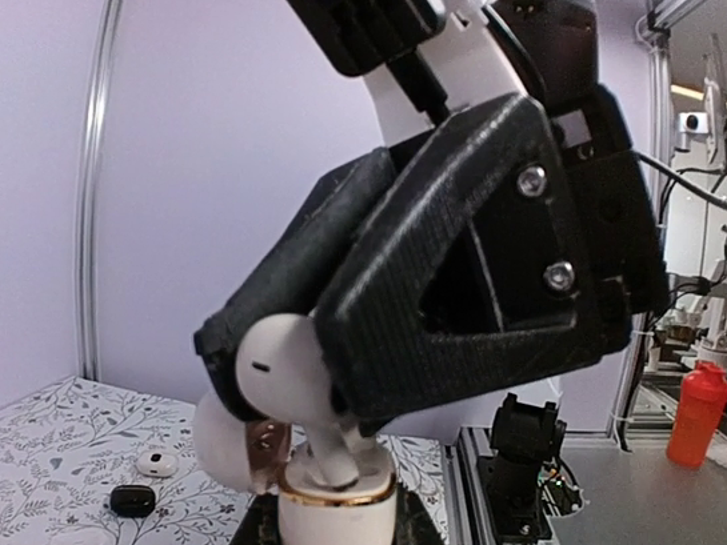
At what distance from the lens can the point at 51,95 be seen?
0.624m

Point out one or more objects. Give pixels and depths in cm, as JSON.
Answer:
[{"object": "white earbud", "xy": [287, 363], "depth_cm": 5.6}, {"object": "charging case", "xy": [132, 501], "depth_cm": 41.0}]

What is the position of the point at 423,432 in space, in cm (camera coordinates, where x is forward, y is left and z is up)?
(74.9, -10.6, -27.5)

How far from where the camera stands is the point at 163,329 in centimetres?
78.3

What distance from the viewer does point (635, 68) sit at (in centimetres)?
64.0

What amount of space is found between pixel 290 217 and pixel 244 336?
687 mm

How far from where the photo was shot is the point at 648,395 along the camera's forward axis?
3.055 feet

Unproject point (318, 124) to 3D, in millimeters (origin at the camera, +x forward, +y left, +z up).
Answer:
(711, 72, 241)

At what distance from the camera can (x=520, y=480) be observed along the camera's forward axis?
499mm

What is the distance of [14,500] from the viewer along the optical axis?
0.367 m

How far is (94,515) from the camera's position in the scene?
39.1 cm

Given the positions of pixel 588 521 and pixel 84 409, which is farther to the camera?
pixel 84 409

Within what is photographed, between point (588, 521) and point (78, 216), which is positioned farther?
point (78, 216)

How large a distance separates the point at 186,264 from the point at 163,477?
38.9 cm

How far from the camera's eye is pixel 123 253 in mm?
777

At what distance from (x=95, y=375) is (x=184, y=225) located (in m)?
0.379

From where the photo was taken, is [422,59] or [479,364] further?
[422,59]

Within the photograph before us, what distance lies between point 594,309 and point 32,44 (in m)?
0.842
